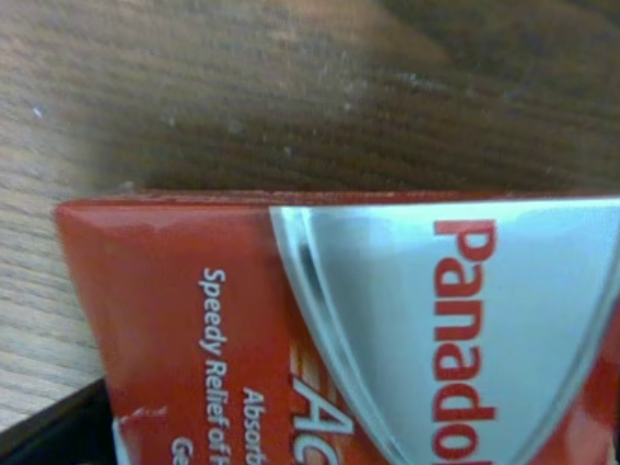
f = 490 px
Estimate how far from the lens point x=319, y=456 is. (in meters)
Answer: 0.068 m
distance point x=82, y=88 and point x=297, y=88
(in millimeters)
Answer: 43 mm
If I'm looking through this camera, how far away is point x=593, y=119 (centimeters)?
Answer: 9.0 cm
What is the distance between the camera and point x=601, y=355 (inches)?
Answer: 2.6 in
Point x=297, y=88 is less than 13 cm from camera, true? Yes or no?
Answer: yes
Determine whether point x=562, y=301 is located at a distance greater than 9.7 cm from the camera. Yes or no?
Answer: no
